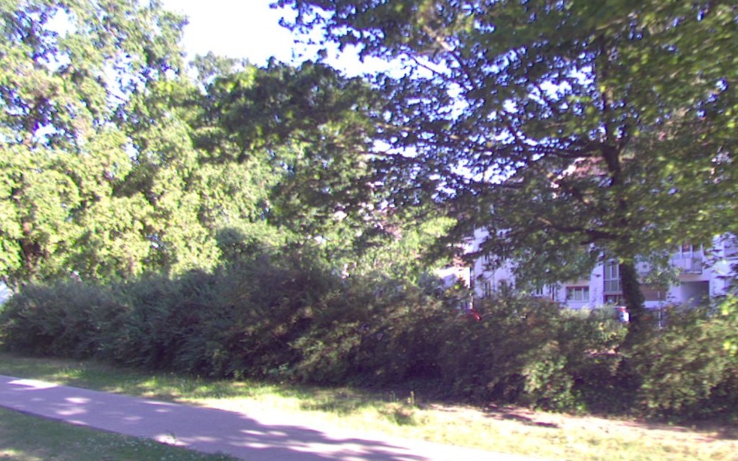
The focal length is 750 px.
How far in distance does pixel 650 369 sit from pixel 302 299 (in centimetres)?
606

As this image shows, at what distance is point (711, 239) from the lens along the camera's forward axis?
37.2 ft

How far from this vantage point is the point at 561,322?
9151mm

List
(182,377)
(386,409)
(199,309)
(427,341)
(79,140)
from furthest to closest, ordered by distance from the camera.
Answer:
(79,140)
(199,309)
(182,377)
(427,341)
(386,409)

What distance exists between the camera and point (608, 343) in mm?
9455

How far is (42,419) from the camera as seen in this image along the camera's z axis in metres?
9.64

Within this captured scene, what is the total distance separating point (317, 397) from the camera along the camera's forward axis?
35.0ft

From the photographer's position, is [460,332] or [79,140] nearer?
[460,332]

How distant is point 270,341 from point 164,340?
13.2 feet

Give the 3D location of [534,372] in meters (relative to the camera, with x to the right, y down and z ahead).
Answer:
(2.05, 1.70, 9.00)

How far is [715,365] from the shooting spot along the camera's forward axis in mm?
7867

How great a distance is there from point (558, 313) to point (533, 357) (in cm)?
85

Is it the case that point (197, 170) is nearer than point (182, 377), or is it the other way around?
point (182, 377)

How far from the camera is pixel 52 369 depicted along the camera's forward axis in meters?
17.9

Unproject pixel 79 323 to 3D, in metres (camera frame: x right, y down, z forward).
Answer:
(-7.81, 2.55, 21.62)

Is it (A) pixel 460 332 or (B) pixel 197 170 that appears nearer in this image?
(A) pixel 460 332

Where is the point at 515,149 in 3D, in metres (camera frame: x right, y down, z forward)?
(2.33, -1.24, 11.82)

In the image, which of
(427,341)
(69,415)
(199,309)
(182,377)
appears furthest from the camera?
(199,309)

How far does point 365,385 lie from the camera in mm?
11218

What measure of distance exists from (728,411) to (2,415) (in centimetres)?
892

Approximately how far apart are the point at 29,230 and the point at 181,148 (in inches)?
258

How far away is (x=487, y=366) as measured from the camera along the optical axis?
10.1m

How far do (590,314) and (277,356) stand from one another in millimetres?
6313
